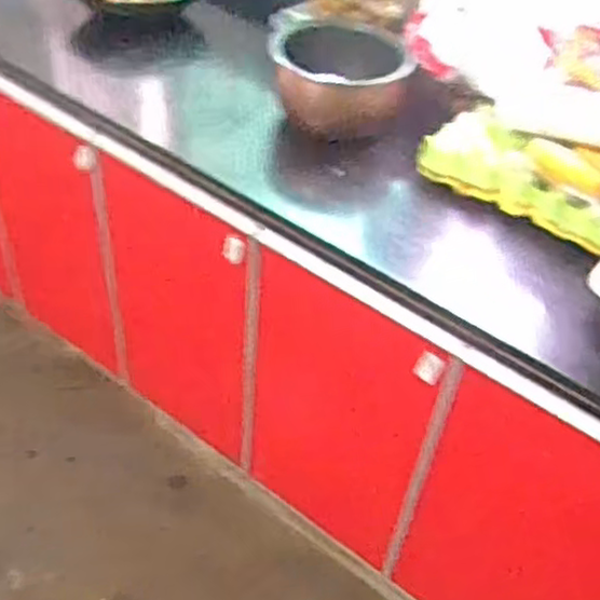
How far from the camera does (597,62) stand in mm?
1067

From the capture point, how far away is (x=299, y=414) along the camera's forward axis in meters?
1.53

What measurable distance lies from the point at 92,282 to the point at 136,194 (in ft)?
0.88

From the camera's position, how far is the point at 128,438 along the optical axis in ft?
5.40

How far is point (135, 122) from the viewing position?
7.865ft

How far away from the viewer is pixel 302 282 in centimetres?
148.4

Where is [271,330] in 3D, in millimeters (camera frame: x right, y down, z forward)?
(-57, 64, 1524)

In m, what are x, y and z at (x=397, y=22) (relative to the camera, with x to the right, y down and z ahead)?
(0.151, -0.421, 1.236)

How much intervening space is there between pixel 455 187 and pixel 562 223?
0.16m

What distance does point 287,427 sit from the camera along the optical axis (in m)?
1.55

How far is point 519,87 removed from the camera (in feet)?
3.76

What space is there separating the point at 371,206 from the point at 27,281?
84.4 cm

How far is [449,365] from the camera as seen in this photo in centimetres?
99.2

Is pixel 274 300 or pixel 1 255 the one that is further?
pixel 1 255

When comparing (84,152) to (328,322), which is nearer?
(84,152)

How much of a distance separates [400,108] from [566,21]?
0.819ft

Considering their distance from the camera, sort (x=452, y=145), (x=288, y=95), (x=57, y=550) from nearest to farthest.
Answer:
(x=452, y=145)
(x=288, y=95)
(x=57, y=550)

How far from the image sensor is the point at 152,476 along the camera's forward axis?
5.167 ft

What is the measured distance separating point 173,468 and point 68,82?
1.19 m

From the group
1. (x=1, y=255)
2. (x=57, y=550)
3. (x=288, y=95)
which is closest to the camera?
(x=288, y=95)

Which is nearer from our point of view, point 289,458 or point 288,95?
point 288,95

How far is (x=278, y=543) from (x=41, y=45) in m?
1.50

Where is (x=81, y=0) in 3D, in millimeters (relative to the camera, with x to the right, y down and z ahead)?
(-375, -507, 1398)
